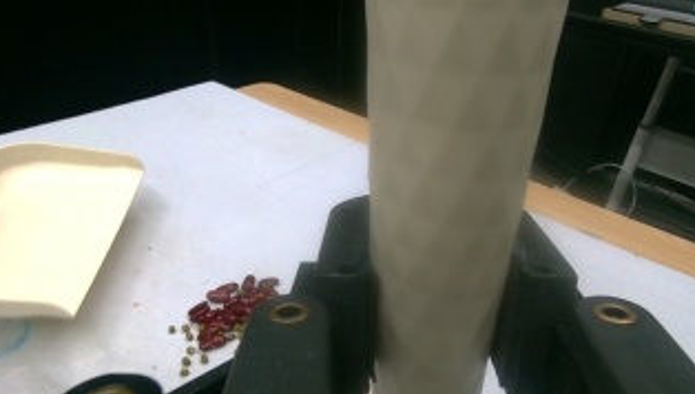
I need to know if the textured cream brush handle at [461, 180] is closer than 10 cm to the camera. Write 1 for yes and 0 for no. 1
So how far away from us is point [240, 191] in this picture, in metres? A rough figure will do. about 0.47 m
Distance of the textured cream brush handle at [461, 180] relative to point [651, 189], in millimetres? about 1841 mm
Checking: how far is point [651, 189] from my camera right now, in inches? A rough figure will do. about 62 in
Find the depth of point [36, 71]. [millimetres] about 1114 mm
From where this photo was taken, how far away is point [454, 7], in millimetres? about 54 mm
